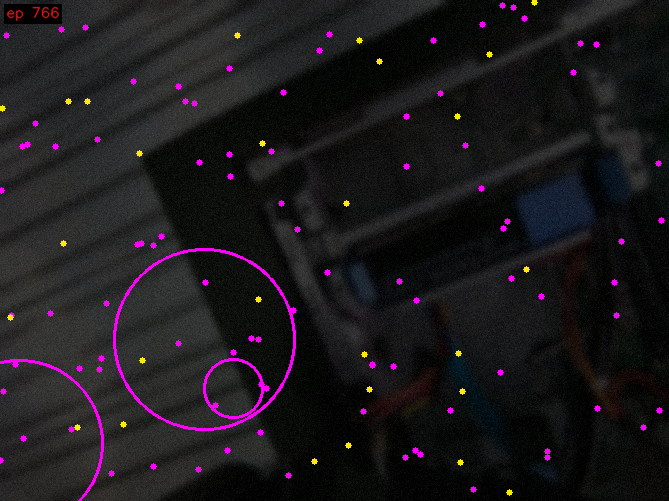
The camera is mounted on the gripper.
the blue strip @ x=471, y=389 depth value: 0.205 metres
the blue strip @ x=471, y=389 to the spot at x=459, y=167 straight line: 0.173 metres
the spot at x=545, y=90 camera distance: 0.186 metres
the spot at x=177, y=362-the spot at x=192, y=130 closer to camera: the spot at x=192, y=130
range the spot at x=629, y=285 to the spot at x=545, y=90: 0.181 metres
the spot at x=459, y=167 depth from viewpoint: 0.312 metres
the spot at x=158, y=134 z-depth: 0.340 metres
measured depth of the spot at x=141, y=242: 0.353 metres
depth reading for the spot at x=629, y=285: 0.289 metres
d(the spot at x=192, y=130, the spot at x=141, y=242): 0.227 metres
